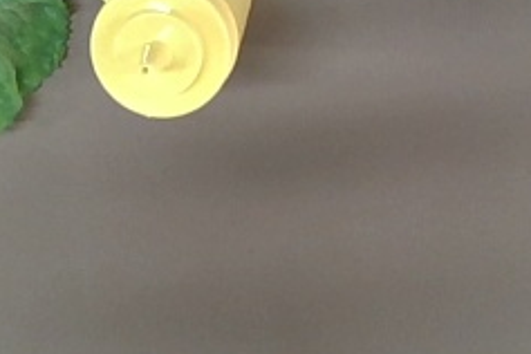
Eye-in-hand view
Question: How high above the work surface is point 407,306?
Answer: Its height is 0 centimeters.

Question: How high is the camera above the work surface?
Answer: It's 53 centimeters up.

